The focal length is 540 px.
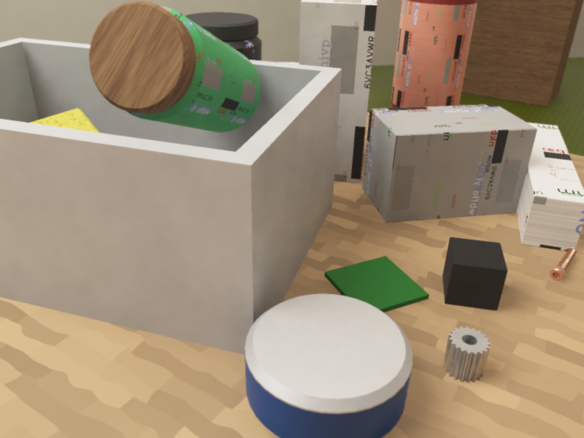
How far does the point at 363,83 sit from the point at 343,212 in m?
0.114

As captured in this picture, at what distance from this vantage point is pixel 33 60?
0.485m

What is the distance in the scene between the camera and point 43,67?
1.593ft

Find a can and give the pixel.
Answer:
[327,369]

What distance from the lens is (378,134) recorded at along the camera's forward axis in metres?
0.454

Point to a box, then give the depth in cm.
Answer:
(550,195), 40.7 cm

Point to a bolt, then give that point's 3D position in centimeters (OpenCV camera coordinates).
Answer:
(563, 265), at (19.6, 3.3, 39.0)

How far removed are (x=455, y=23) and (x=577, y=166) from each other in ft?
0.650

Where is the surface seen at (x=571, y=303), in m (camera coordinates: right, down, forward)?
(0.188, 0.057, 0.363)

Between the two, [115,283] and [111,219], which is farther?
[115,283]

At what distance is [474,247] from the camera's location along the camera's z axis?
359 mm

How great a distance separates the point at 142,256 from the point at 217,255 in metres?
0.046

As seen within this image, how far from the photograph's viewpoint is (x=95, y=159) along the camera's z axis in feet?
0.912

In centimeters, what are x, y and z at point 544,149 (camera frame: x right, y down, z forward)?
(22.9, -6.3, 49.1)

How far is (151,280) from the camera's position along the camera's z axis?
1.006 feet

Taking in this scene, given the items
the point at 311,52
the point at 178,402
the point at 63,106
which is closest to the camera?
the point at 178,402

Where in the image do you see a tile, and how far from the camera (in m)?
(377, 284), 0.370 m

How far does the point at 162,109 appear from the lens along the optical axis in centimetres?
30.8

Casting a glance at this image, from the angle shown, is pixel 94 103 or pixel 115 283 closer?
pixel 115 283

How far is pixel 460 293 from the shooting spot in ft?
1.153

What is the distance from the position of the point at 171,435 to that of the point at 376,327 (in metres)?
0.116
